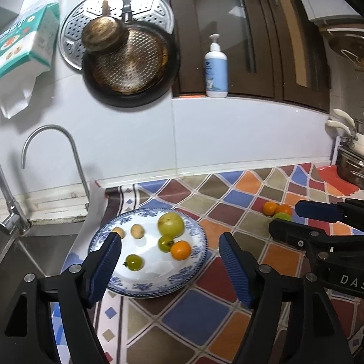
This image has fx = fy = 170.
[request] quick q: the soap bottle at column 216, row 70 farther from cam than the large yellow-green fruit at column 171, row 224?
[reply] yes
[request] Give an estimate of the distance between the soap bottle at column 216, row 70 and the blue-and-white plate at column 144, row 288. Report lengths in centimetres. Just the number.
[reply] 49.5
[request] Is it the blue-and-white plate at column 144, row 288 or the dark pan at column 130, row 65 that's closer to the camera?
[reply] blue-and-white plate
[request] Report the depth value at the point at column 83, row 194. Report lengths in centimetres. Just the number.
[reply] 42.9
